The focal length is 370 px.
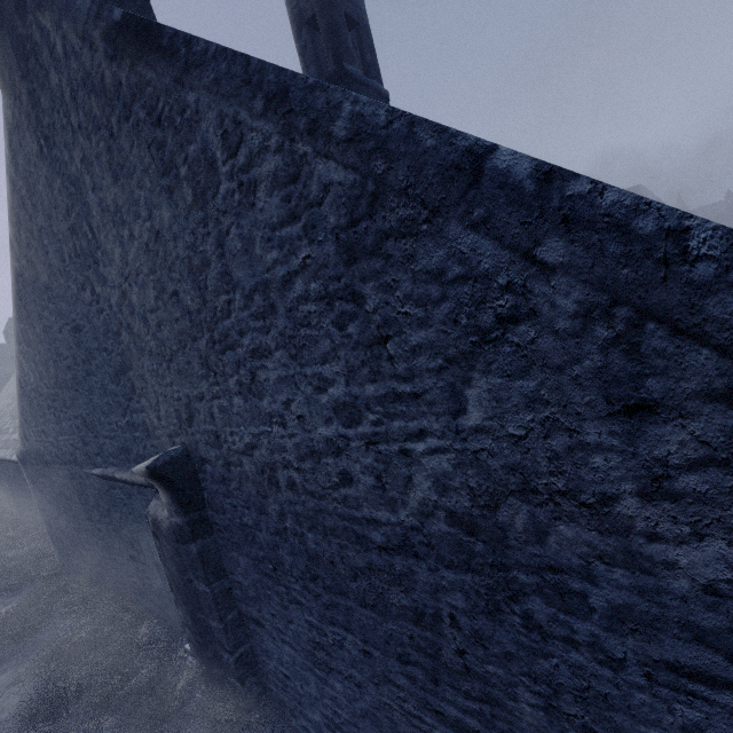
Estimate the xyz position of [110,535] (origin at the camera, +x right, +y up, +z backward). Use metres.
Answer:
(-4.55, -3.00, -6.52)

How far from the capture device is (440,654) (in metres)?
2.25

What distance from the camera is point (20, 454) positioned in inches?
336

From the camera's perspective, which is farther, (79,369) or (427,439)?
(79,369)

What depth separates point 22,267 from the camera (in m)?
5.89

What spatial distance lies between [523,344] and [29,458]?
35.8 ft

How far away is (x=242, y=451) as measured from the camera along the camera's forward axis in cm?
322

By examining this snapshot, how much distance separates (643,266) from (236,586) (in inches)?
184

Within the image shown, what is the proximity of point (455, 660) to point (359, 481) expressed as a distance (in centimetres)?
118

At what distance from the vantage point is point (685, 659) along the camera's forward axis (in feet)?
4.55

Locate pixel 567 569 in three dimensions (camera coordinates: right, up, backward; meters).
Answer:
(0.87, -0.88, -1.59)

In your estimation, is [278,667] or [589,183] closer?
[589,183]

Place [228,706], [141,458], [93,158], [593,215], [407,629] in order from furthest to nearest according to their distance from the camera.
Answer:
[141,458]
[228,706]
[93,158]
[407,629]
[593,215]

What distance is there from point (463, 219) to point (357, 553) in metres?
2.21

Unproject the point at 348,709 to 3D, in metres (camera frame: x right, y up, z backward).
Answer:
(-0.15, -2.94, -3.14)

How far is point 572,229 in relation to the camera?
1.30 meters

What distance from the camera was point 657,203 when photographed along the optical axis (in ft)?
3.93

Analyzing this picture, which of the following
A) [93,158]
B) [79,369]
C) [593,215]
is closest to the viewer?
[593,215]

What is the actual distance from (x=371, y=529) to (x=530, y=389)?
1443 millimetres

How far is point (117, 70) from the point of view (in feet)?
9.87

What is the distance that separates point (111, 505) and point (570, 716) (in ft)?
22.6

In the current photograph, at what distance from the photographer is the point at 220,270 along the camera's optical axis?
2746mm

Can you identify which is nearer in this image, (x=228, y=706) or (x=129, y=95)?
(x=129, y=95)
